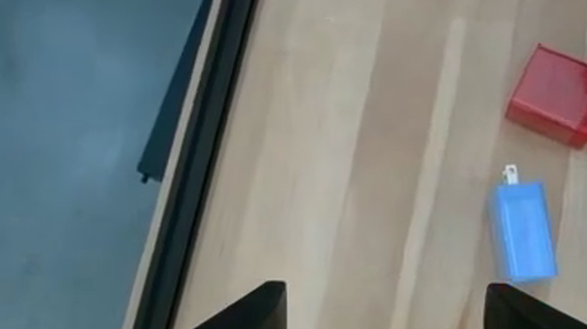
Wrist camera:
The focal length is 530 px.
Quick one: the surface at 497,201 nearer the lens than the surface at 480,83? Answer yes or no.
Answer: Yes.
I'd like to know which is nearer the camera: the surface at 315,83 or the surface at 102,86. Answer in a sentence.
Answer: The surface at 315,83 is closer.
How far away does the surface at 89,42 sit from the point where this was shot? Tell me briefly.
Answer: About 1534 millimeters from the camera.
